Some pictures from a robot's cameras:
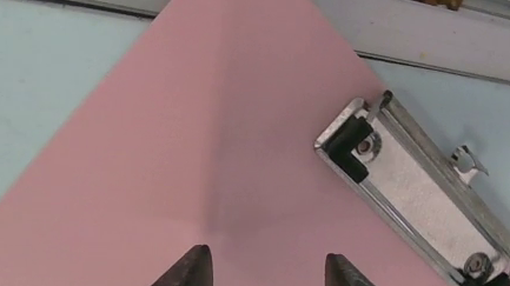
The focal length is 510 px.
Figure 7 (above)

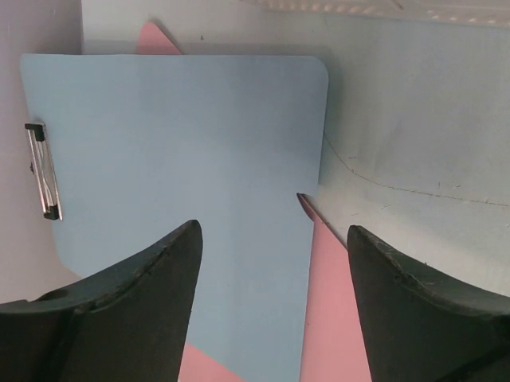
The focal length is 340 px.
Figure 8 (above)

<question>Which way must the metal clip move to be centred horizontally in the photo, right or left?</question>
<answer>Right.</answer>
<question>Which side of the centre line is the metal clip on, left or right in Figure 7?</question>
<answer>Right.</answer>
